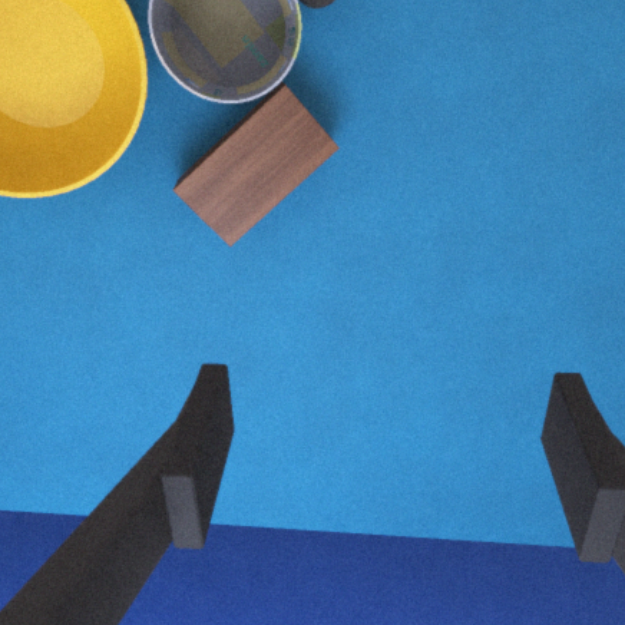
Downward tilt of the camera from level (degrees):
67°
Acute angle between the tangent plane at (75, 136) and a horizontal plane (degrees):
46°
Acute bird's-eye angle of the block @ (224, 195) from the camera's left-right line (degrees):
42°
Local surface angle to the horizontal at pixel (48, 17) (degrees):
0°
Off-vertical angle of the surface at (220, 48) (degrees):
90°
